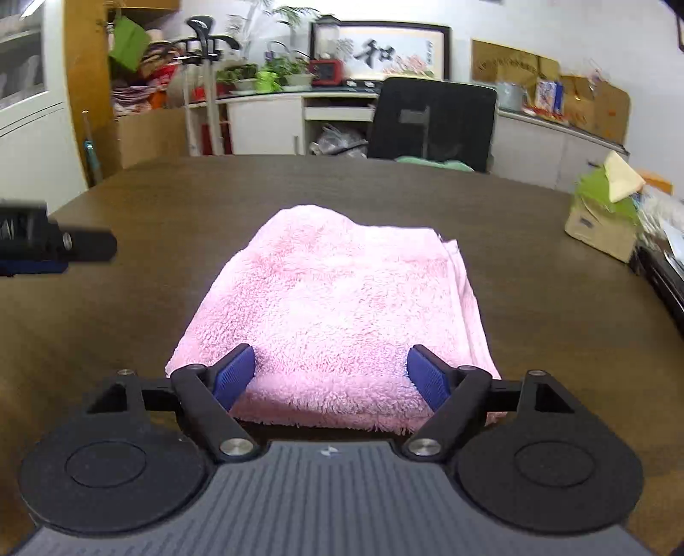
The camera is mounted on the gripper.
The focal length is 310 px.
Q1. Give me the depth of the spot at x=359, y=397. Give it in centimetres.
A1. 13.1 cm.

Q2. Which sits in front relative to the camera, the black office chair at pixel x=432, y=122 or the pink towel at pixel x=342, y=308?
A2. The pink towel.

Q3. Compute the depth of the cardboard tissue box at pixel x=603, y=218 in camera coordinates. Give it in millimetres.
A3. 262 mm.

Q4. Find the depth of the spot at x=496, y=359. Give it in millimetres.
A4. 174 mm.

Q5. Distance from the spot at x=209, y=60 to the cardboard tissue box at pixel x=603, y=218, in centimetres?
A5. 150.8 cm.

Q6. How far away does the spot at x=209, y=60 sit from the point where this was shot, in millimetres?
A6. 1098 mm.

